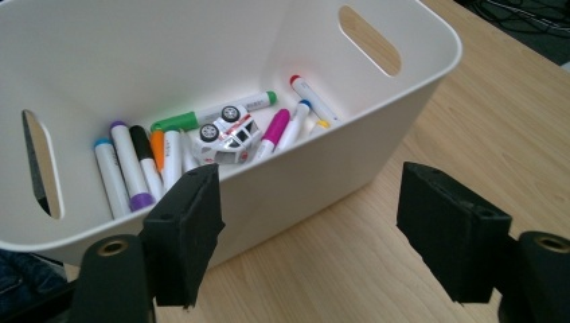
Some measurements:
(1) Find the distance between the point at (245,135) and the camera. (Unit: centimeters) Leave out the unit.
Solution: 28.4
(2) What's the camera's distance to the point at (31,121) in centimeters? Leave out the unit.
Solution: 18.6
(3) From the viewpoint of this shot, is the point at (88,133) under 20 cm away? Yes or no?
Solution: No.
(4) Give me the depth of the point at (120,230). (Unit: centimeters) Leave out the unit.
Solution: 10.5
